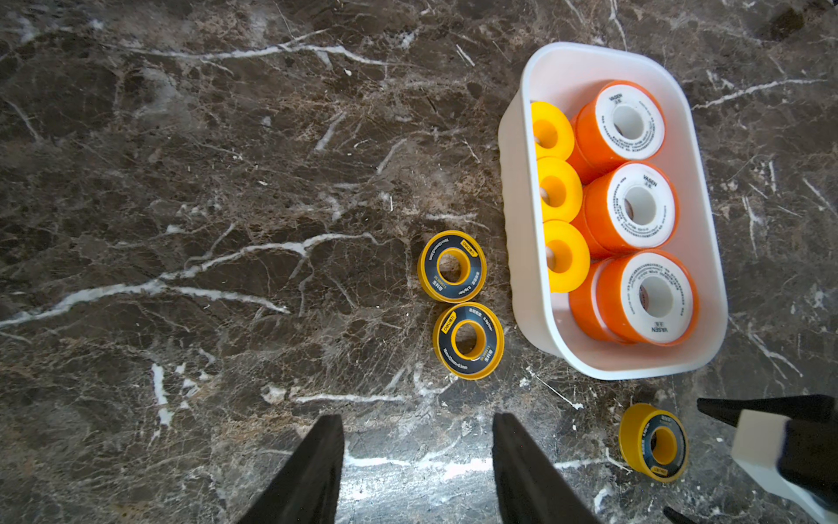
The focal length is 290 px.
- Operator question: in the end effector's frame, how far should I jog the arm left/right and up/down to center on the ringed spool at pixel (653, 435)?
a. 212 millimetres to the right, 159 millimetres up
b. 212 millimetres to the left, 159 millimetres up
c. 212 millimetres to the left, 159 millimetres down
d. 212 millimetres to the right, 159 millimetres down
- d. 212 millimetres to the right, 159 millimetres down
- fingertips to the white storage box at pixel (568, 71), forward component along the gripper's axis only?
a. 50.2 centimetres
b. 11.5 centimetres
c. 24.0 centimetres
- c. 24.0 centimetres
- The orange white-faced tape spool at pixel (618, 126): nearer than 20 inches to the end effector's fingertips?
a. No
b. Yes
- b. Yes
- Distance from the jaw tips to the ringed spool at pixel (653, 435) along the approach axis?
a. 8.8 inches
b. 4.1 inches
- b. 4.1 inches
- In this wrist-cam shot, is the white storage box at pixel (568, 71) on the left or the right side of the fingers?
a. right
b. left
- a. right
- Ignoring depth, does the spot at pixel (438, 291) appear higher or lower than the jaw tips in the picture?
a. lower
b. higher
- b. higher
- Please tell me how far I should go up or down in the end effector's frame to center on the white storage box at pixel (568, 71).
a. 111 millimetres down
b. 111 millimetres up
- b. 111 millimetres up
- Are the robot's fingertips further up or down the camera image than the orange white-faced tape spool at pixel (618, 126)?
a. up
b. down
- b. down
